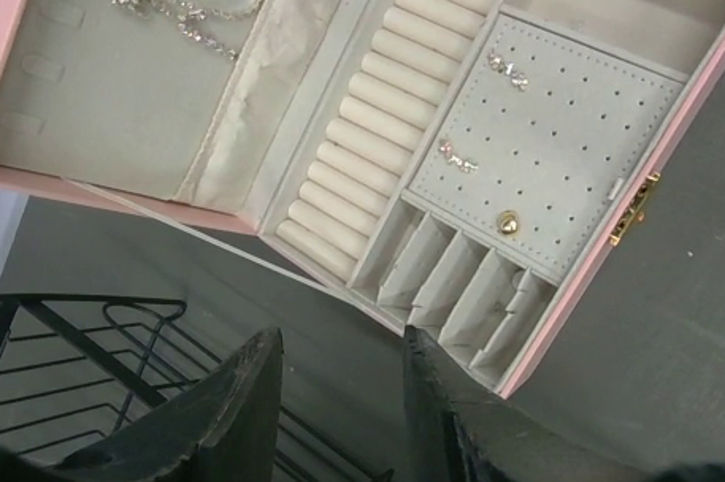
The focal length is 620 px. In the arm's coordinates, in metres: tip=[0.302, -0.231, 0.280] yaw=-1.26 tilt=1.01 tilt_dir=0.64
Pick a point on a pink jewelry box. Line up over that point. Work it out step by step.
Pink jewelry box: at (89, 105)
Where the gripper would land: (514, 319)
Offset right in the image: about -0.161 m
Offset up in the image: about 0.100 m
Image right, in the arm's axes = (cos(yaw), sin(yaw)) = (cos(-1.26), sin(-1.26)) = (0.306, -0.952)
Image up, in the arm's axes = (-sin(yaw), cos(yaw)) = (0.952, 0.306)
Move = offset right * image right + offset up * image up = -0.161 * (0.306, -0.952) + 0.100 * (0.952, 0.306) = (0.046, 0.184) m
Target = tip + move = (0.302, -0.231) + (0.046, 0.184) = (0.348, -0.047) m
Length of the move = sqrt(0.046^2 + 0.184^2) = 0.190 m
Lined up to begin with (within 0.02 m)? 0.190 >= 0.02, so no
